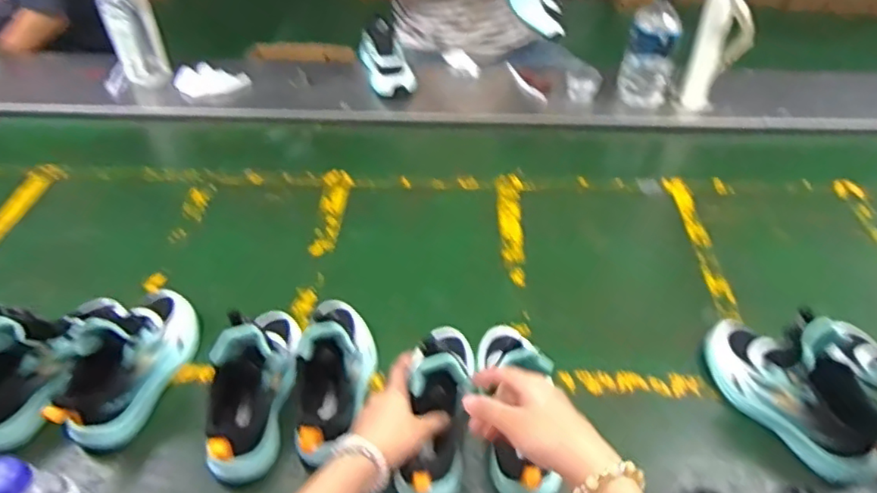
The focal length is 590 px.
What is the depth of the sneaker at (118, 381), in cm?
69.3
